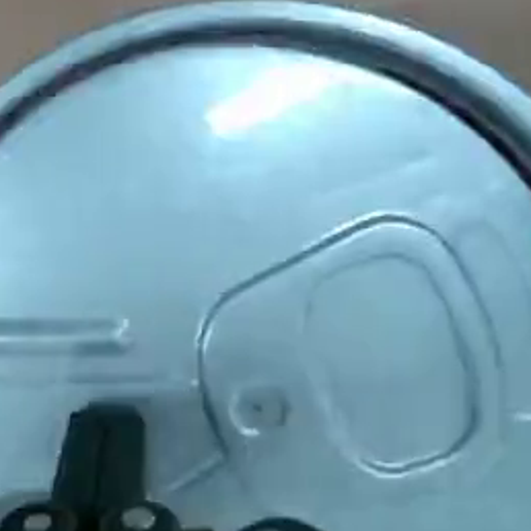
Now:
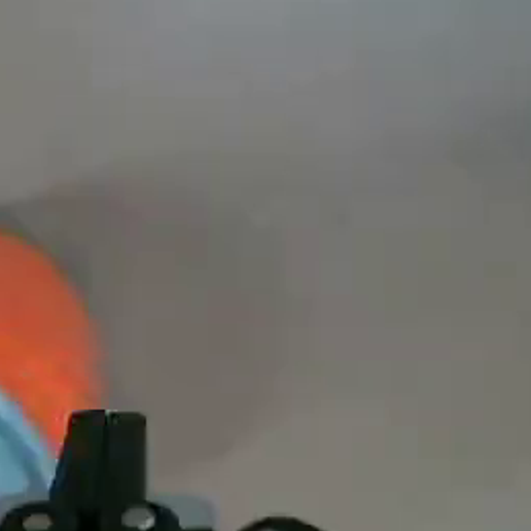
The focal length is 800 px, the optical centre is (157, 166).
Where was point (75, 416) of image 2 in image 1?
on the gripper
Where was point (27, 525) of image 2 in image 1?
on the gripper
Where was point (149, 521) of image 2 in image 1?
on the gripper
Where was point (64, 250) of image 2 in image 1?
hidden
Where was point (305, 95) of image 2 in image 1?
out of view
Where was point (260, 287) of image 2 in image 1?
out of view
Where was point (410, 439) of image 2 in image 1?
out of view
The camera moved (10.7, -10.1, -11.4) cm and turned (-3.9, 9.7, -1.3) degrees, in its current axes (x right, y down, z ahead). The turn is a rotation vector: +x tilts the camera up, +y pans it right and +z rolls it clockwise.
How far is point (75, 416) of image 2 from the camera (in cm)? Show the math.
Match in image 1: it moves with the camera, so can't triangulate
Estimated depth: about 14.5 cm
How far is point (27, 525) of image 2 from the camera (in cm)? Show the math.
Match in image 1: it moves with the camera, so can't triangulate
Estimated depth: about 10.6 cm
